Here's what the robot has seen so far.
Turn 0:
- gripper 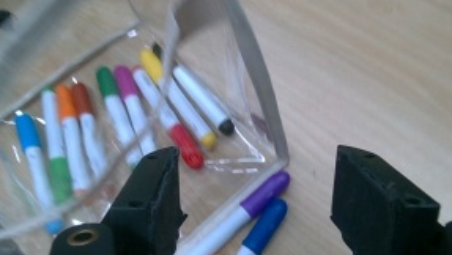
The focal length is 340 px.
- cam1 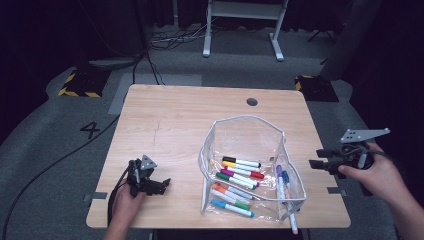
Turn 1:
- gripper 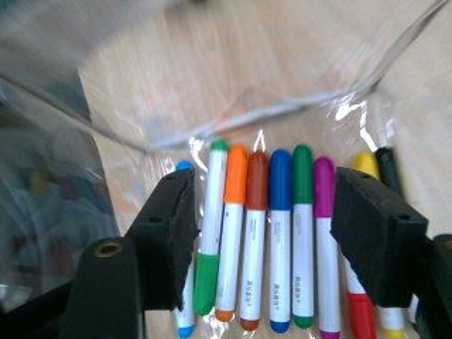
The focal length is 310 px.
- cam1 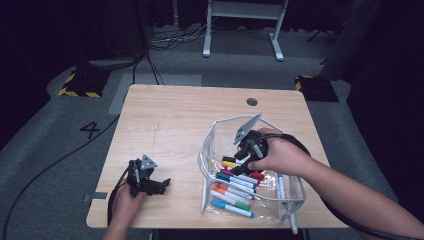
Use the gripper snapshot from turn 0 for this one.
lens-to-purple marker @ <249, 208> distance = 10.5 inches.
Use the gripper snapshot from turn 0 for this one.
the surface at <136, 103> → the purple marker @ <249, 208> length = 5.9 inches.
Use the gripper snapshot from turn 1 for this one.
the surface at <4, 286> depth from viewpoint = 9.8 inches.
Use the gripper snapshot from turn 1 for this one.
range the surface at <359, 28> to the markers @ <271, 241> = 7.6 inches.
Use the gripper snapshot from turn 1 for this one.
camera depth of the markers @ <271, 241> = 9.0 inches.
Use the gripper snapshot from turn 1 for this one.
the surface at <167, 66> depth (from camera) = 10.9 inches.
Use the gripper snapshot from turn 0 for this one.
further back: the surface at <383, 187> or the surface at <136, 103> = The surface at <136, 103>.
